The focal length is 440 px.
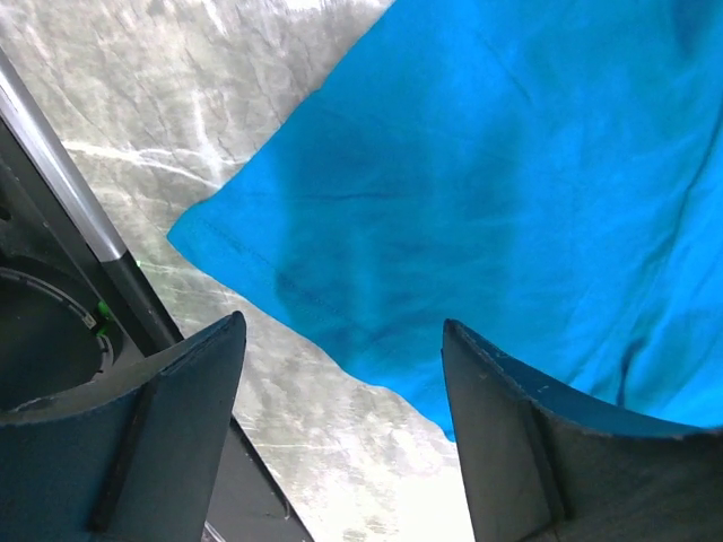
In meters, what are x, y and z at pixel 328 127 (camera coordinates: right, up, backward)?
(-0.010, 0.046, -0.137)

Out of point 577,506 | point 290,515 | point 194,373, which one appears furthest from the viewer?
point 290,515

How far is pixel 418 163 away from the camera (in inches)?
5.56

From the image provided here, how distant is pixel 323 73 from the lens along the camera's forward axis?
0.13m

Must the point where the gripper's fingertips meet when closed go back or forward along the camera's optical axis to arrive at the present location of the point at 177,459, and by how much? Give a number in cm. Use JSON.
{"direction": "back", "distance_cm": 5.3}

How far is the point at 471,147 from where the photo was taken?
136 millimetres

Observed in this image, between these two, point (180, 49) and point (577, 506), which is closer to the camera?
point (577, 506)

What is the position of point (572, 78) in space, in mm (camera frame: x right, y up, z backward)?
(59, 54, -122)

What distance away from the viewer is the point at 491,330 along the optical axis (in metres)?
0.18

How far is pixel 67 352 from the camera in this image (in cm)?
17.0

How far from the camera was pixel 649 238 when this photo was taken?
14.9cm

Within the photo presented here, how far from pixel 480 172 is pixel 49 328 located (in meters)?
0.17

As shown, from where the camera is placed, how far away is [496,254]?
159 mm

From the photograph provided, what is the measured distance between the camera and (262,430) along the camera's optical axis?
0.25 m

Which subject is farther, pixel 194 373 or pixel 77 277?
pixel 77 277

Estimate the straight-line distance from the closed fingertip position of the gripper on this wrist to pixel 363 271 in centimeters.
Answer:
2.9

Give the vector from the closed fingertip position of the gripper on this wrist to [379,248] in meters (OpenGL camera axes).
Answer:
(0.013, 0.027, -0.014)

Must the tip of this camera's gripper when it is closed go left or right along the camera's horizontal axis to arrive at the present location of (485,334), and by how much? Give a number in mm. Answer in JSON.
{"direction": "right", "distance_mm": 58}

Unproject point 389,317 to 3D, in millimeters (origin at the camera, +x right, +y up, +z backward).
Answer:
(12, -18, -184)

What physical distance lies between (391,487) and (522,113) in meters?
0.23

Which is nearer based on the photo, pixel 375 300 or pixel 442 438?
pixel 375 300

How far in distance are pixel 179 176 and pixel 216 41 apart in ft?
0.16

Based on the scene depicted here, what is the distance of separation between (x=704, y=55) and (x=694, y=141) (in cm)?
2.4

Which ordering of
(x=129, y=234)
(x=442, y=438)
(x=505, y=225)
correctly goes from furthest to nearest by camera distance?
(x=442, y=438) > (x=129, y=234) > (x=505, y=225)

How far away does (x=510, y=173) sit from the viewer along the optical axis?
14.0 cm

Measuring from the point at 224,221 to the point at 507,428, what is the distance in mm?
121

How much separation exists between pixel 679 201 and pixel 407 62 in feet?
0.32
